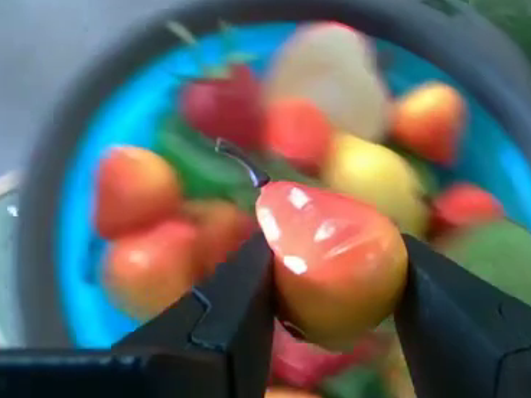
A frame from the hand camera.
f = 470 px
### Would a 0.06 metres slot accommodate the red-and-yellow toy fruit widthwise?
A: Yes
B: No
A

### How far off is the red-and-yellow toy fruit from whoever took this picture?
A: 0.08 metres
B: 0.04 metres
A

